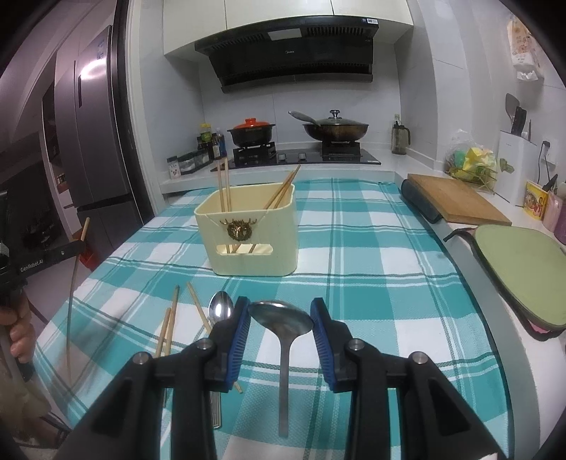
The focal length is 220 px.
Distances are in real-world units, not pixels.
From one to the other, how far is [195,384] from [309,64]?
1.277 m

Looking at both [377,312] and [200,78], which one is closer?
[377,312]

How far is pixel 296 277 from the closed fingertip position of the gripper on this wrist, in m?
0.230

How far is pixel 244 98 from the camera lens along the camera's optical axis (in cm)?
111.4

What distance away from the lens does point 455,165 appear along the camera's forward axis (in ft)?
1.889

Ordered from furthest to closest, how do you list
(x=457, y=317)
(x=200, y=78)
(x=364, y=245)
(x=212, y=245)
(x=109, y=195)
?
1. (x=200, y=78)
2. (x=109, y=195)
3. (x=364, y=245)
4. (x=212, y=245)
5. (x=457, y=317)

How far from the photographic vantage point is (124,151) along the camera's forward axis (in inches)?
29.19

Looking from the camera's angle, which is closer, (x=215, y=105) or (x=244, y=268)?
(x=244, y=268)

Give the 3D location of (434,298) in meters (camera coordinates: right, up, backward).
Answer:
(0.243, -0.083, -0.269)

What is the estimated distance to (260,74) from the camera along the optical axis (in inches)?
36.75

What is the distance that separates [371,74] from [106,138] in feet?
4.696

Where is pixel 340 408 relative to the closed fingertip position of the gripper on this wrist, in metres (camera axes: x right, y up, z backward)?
(0.062, -0.133, -0.042)

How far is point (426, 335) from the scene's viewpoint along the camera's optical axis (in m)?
0.220

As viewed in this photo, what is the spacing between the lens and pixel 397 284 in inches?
12.20

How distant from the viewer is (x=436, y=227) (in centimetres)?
38.5

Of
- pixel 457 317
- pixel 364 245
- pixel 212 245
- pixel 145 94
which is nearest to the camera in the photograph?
pixel 457 317

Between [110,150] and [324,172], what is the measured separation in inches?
40.79

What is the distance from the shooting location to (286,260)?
35.2 cm

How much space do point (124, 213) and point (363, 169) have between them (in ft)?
3.899

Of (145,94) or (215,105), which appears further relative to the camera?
(215,105)

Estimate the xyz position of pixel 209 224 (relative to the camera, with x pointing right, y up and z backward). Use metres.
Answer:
(-0.110, 0.032, -0.326)

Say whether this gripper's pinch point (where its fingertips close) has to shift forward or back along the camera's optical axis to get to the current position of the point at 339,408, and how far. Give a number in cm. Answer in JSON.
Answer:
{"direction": "forward", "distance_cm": 4.2}

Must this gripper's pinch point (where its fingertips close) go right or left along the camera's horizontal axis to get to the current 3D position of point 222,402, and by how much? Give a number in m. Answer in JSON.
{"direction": "left", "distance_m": 0.064}

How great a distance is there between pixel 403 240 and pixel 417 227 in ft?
0.316

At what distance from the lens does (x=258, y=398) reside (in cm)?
19.2

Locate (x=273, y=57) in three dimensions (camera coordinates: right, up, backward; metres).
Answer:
(-0.033, 0.976, -0.822)

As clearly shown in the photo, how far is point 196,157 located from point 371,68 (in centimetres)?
107.3
